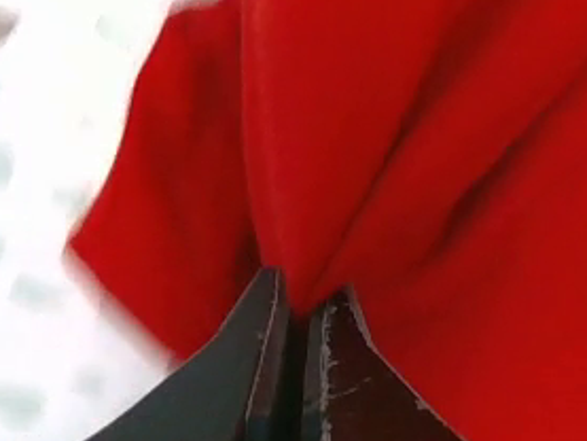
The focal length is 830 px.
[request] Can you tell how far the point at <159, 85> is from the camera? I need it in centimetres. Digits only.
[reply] 20.0
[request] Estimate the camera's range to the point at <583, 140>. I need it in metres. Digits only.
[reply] 0.196
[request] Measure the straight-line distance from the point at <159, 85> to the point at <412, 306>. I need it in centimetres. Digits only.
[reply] 8.2
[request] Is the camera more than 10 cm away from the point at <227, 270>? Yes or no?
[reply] yes
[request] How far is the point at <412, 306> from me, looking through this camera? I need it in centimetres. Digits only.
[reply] 20.4
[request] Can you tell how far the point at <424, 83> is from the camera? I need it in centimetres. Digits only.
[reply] 17.6
